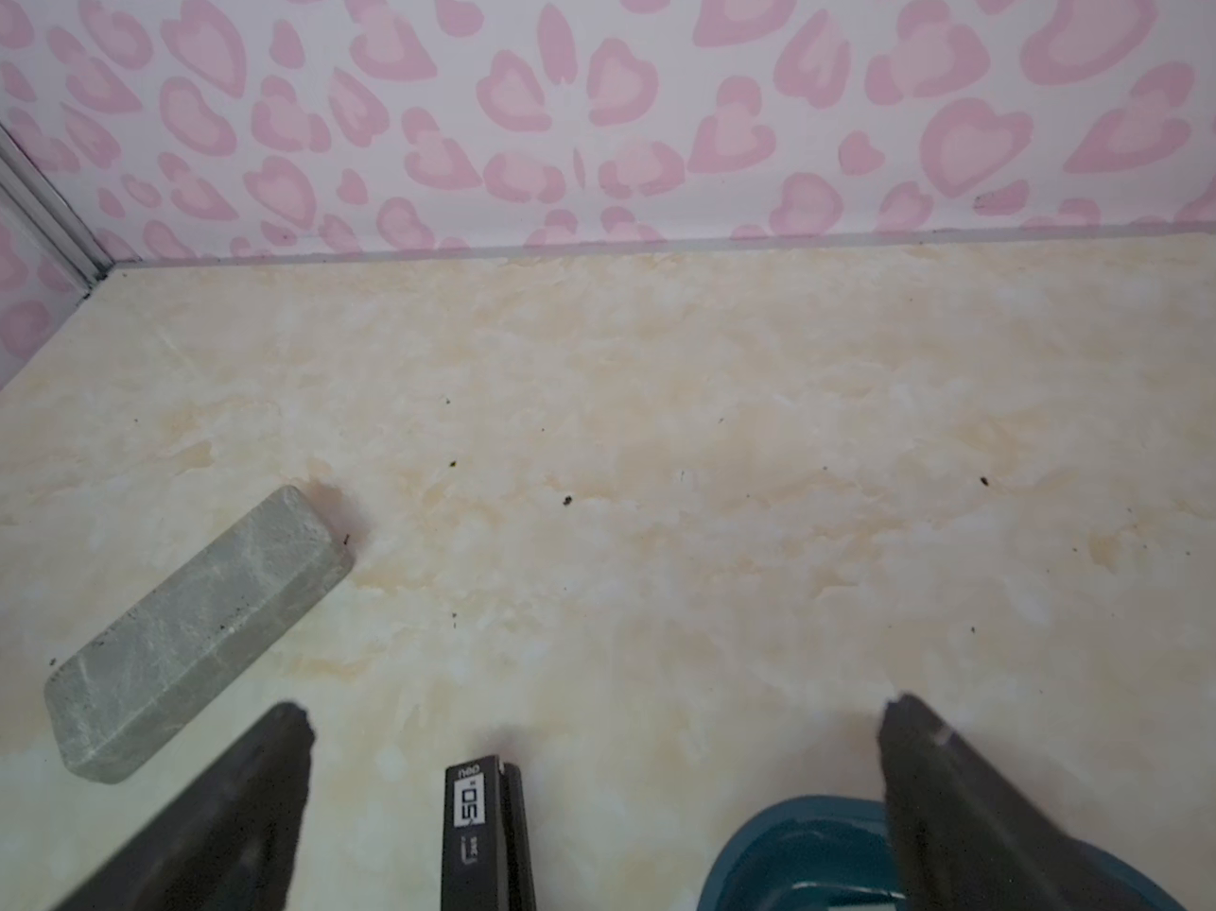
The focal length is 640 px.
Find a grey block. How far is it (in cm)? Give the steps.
Location: (149, 671)
Opposite edges: (151, 590), (227, 683)
Size in pixels = sqrt((227 - 151)^2 + (683 - 590)^2) = 120 px
Actual size: about 7.0 cm
Depth = focal length * actual size / size in pixels = 640 * 7.0 / 120 = 37.3 cm
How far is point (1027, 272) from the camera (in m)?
0.460
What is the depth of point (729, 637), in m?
0.336
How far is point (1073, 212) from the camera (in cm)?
49.9
